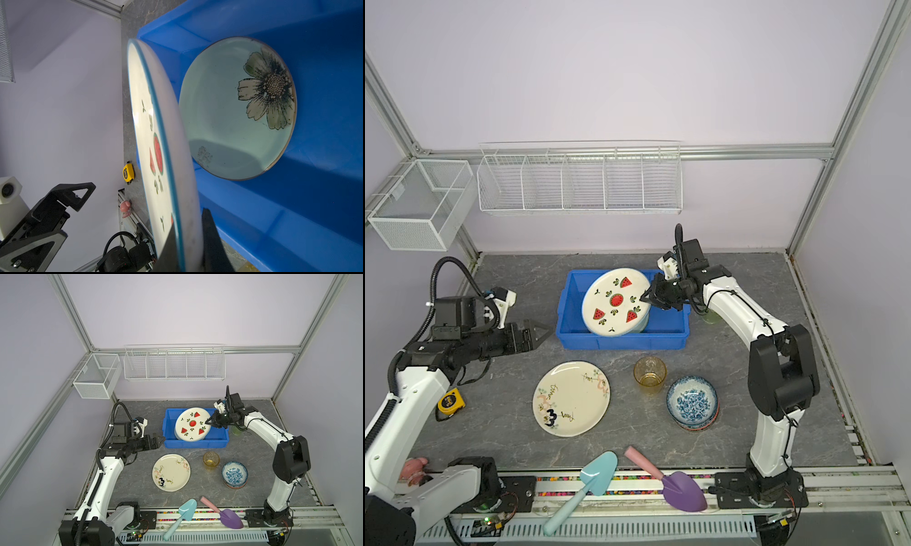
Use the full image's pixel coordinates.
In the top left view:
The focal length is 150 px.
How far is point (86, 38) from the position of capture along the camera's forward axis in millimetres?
578

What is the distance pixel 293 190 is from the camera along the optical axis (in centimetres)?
18.7

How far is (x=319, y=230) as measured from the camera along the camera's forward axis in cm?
16.5

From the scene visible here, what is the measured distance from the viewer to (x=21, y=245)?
0.762 ft

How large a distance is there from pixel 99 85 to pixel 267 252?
0.697m

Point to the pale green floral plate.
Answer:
(218, 112)

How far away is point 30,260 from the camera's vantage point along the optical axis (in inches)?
9.66

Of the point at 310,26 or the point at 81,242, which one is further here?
the point at 81,242

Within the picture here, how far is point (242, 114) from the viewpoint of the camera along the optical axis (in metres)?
0.216

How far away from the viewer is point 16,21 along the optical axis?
0.475 meters

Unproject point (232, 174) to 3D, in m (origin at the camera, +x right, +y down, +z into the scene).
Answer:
(0.077, 0.054, 0.226)

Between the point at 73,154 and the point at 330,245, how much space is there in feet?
2.409

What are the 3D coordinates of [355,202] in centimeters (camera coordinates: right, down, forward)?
(17.7, 6.4, 14.4)

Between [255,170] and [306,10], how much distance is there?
17.5 centimetres

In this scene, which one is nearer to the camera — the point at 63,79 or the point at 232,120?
the point at 232,120

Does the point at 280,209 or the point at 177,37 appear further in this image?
the point at 177,37

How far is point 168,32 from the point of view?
0.767 ft

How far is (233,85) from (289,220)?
0.180 m
